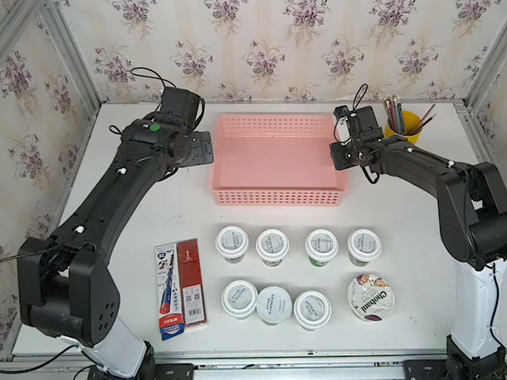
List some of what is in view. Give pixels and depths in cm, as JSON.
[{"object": "pencils in cup", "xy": [389, 103], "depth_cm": 99.4}, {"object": "red pencil box", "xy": [192, 284], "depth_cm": 86.0}]
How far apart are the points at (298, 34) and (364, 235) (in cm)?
57.2
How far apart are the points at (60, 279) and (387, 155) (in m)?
0.553
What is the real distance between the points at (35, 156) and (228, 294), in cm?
58.7
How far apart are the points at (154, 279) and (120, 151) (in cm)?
42.8
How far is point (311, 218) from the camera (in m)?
0.981
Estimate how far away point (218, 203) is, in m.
0.989
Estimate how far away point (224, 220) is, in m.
0.982
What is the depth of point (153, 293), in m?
0.853
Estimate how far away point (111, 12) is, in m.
1.022
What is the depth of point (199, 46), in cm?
112.4
